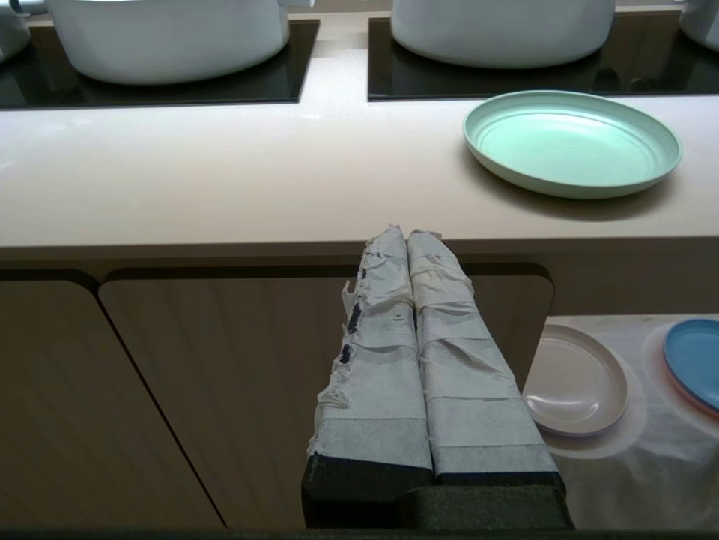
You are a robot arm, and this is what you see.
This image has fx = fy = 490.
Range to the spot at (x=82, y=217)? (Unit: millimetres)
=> 423 millimetres
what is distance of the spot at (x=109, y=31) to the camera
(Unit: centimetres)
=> 58.5 centimetres
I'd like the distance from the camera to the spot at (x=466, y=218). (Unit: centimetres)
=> 40.3 centimetres
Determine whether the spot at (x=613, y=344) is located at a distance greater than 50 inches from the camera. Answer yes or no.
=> no
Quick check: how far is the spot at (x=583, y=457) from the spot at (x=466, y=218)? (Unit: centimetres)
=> 46.5 centimetres
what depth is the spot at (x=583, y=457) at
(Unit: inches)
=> 26.4 inches
